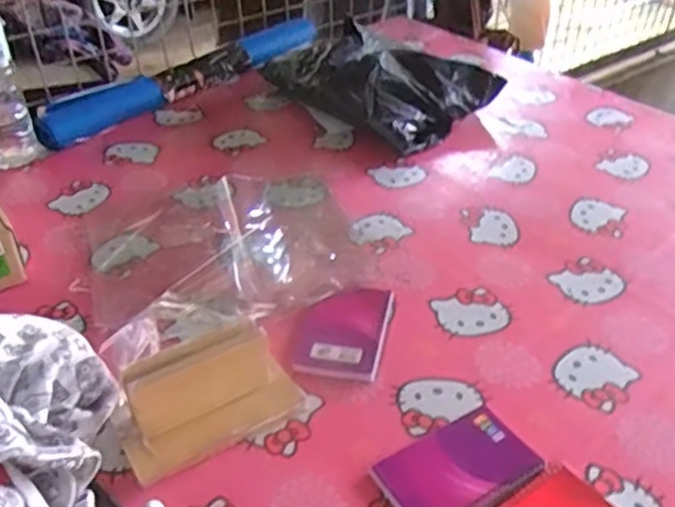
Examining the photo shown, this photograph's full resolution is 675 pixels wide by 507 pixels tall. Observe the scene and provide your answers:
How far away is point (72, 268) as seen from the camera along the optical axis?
2.644ft

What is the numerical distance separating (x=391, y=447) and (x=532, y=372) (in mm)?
171

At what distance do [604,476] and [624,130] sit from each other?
69.0 centimetres

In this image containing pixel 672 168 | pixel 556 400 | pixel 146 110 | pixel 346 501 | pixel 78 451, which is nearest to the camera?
pixel 78 451

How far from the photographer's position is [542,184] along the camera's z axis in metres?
0.982

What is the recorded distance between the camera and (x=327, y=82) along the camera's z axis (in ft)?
3.686

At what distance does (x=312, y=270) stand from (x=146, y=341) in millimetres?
213

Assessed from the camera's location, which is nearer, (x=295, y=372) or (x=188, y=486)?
(x=188, y=486)

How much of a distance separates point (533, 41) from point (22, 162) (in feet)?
4.168

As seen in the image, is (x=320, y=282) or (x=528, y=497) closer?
(x=528, y=497)

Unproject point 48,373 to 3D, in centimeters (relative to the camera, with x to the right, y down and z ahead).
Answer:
(-24.0, 10.0, 57.6)

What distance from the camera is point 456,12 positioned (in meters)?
1.579

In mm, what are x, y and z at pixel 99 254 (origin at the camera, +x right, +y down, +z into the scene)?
(-286, 2, 833)

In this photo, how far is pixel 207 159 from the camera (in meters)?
1.029

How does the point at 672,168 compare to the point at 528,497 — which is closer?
the point at 528,497

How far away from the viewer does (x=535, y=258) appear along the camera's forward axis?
0.839 meters

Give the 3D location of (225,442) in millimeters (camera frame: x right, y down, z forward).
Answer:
(-100, 168, 616)

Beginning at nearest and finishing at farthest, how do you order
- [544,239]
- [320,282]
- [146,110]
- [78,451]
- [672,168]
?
[78,451], [320,282], [544,239], [672,168], [146,110]

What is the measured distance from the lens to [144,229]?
2.871 feet

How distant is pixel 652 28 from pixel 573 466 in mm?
2142

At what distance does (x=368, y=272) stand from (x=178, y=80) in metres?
0.566

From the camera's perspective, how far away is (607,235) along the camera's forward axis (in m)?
0.876

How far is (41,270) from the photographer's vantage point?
0.811 meters
